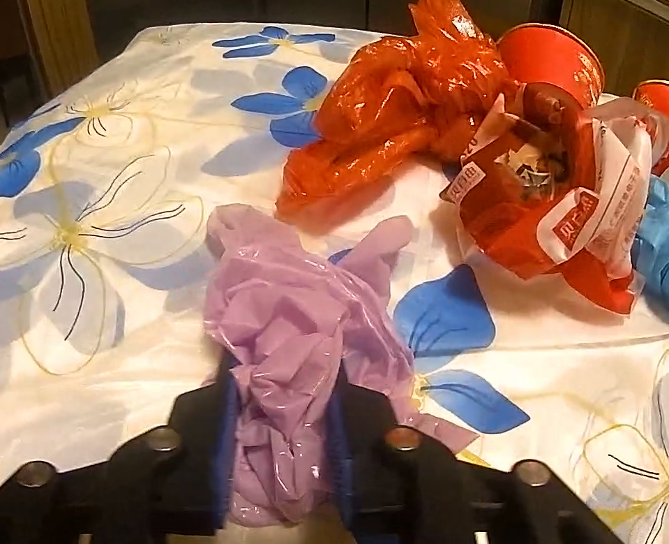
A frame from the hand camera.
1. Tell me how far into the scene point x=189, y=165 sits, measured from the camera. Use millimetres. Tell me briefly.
Somewhere near 187 mm.
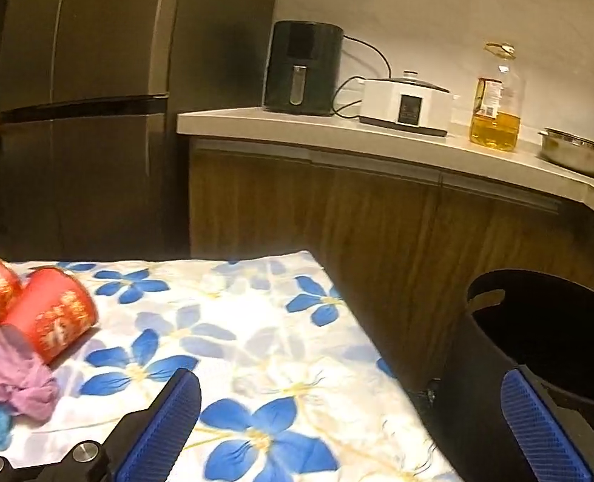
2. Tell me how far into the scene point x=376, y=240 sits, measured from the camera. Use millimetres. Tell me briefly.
Somewhere near 858 mm.
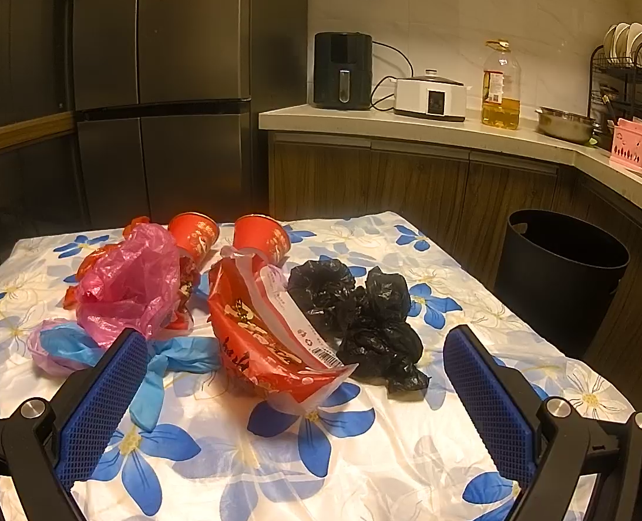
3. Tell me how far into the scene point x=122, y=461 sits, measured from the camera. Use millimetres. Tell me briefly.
Somewhere near 206 mm.
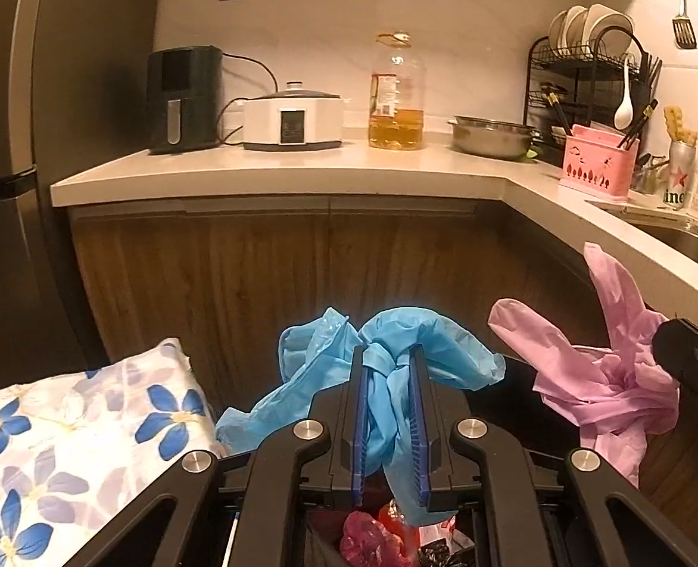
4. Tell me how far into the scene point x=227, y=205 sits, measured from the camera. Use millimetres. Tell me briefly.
Somewhere near 676 mm.
